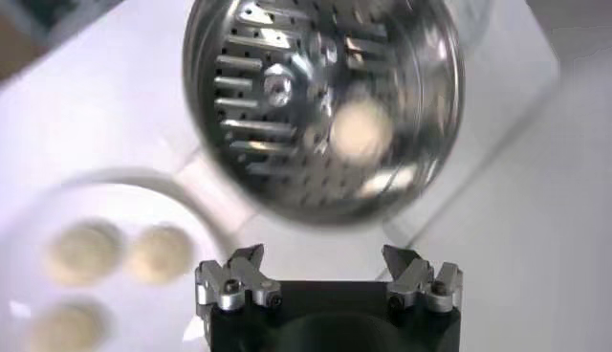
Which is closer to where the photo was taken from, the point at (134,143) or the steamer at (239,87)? the steamer at (239,87)
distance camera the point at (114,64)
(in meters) about 0.449 meters
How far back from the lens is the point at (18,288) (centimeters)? about 42.3 centimeters
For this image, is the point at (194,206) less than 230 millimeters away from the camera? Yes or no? no
